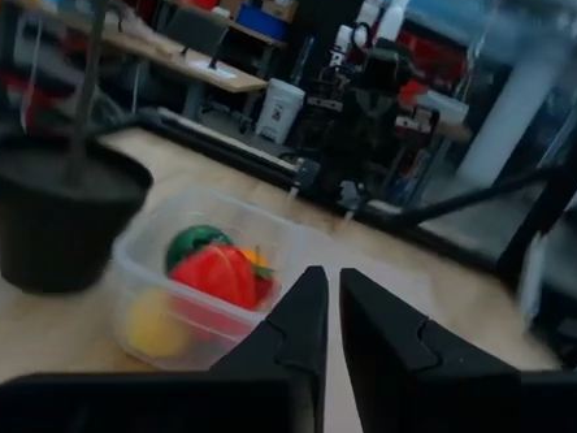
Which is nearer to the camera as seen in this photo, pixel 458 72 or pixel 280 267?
pixel 280 267

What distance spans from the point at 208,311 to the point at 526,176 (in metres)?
0.67

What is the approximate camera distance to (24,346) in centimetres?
28.5

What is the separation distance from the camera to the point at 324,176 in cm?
75.7

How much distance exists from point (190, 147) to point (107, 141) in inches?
6.23

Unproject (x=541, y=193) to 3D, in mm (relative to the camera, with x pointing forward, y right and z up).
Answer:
(775, 474, 44)

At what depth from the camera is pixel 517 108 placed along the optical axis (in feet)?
13.60

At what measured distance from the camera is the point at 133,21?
8.292ft

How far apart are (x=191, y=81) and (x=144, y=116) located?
2.18 m

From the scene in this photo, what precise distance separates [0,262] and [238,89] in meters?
2.10

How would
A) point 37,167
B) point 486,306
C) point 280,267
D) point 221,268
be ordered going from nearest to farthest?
point 221,268 < point 37,167 < point 280,267 < point 486,306

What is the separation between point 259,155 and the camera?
2.757ft

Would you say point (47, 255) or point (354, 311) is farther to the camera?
point (47, 255)

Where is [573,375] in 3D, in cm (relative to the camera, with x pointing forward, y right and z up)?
(3.4, 2.4, -1.3)

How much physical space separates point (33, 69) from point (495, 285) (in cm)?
298.6

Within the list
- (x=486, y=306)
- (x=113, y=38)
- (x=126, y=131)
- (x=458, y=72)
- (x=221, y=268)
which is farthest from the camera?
(x=458, y=72)

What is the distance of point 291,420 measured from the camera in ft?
0.12

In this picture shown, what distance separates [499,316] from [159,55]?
2186 millimetres

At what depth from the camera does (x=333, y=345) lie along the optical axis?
41.2 centimetres

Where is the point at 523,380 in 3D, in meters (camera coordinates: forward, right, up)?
(0.035, 0.020, -0.014)

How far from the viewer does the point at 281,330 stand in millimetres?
71

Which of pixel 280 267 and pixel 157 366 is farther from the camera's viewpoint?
pixel 280 267

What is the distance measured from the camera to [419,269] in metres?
0.67
